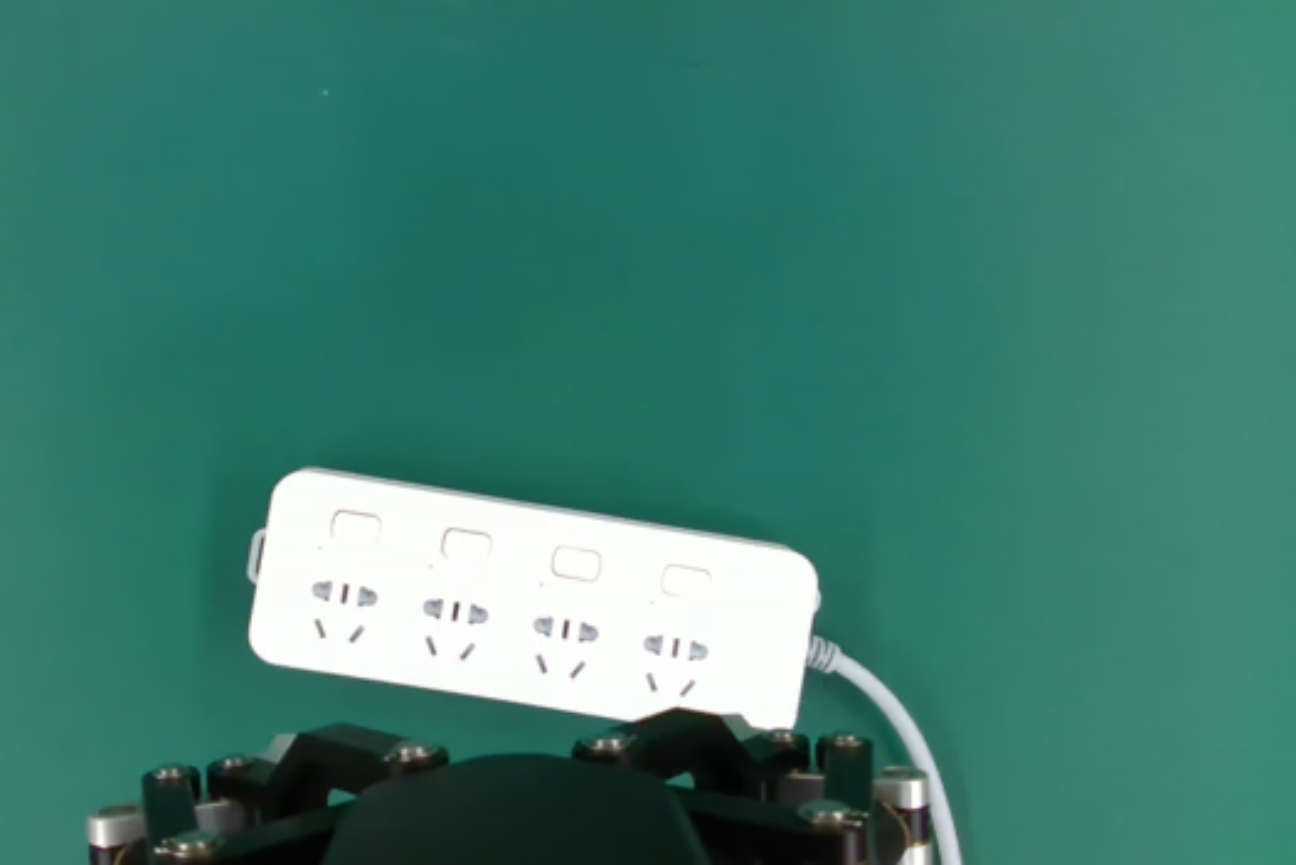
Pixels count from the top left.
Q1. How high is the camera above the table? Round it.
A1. 45 centimeters

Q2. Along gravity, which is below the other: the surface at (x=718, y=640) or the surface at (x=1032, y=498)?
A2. the surface at (x=1032, y=498)

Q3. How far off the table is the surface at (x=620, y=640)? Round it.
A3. 3 centimeters

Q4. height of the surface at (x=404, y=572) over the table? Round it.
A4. 3 centimeters

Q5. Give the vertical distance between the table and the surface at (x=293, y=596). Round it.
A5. 3 centimeters

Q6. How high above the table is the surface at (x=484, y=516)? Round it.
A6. 3 centimeters

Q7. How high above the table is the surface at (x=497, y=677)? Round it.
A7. 3 centimeters

